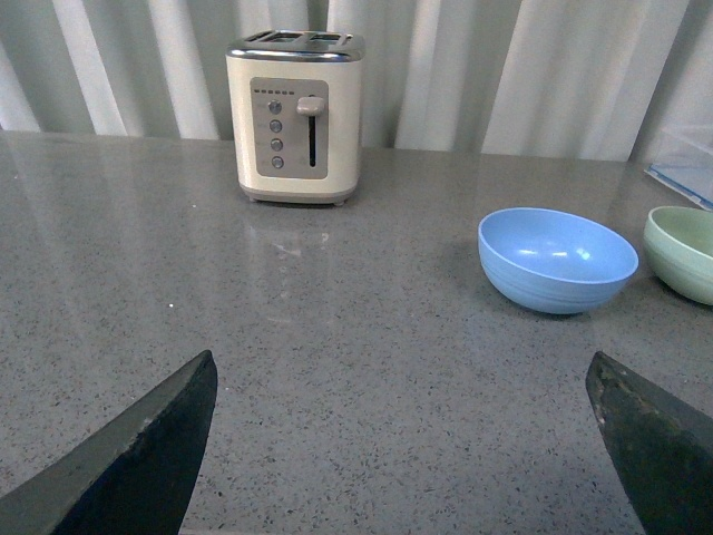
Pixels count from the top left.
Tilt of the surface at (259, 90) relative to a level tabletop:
90°
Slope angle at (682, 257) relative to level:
86°
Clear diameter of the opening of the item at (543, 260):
125 mm
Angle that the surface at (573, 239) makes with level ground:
71°
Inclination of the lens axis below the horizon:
31°
